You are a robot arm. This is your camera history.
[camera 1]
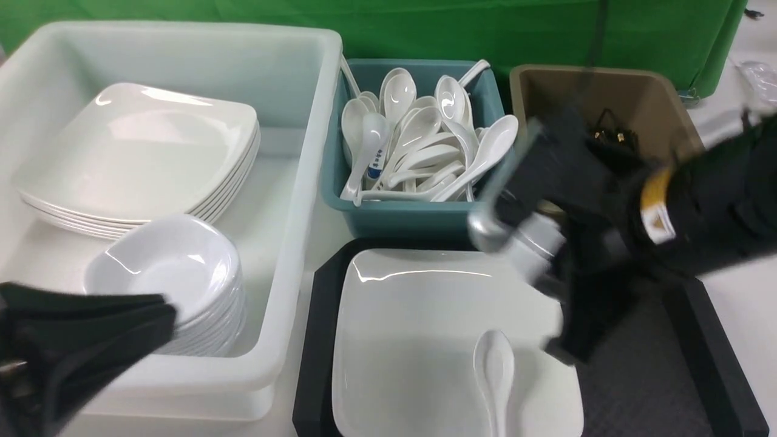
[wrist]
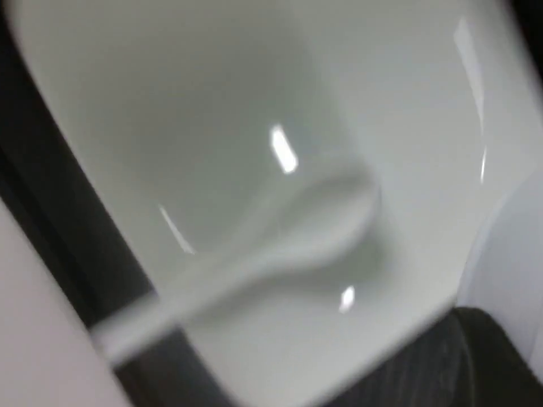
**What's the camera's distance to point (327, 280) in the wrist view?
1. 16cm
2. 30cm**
2. 30cm

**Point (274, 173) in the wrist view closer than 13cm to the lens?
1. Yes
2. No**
2. No

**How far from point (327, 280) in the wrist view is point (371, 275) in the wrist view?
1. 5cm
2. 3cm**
2. 3cm

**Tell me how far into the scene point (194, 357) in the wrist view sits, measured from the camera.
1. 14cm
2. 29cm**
2. 29cm

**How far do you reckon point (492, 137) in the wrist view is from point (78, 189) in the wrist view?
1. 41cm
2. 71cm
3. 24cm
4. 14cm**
3. 24cm

